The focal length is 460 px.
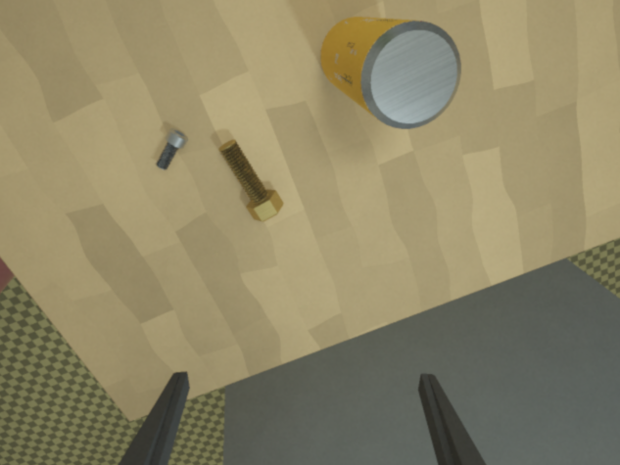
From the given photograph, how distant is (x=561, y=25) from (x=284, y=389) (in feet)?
2.149

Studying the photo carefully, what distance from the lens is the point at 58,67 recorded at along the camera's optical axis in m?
0.327

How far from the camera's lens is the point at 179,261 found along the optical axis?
40.6 centimetres

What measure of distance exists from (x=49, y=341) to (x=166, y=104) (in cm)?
120.9

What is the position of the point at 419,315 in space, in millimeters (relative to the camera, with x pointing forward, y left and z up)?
(835, -198, -150)

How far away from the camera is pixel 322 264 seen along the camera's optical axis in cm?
42.9

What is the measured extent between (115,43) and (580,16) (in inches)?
13.95

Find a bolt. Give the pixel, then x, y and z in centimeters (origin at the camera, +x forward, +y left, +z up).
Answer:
[252,183], at (36.5, 4.6, 3.9)

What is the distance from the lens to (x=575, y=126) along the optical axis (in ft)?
1.328

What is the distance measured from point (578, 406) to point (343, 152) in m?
0.479

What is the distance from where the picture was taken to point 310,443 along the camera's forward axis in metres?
0.682

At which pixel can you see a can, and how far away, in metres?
(393, 68), 0.229 metres

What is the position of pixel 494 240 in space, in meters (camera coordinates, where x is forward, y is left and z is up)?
(0.444, -0.177, -0.007)

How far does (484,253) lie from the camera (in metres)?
0.449

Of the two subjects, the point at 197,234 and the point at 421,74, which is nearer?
the point at 421,74

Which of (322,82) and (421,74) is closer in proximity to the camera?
(421,74)

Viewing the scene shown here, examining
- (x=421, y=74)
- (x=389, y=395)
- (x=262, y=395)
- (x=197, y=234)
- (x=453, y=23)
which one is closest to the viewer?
(x=421, y=74)

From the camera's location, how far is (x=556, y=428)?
0.580m

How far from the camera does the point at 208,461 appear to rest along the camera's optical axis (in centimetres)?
159.8
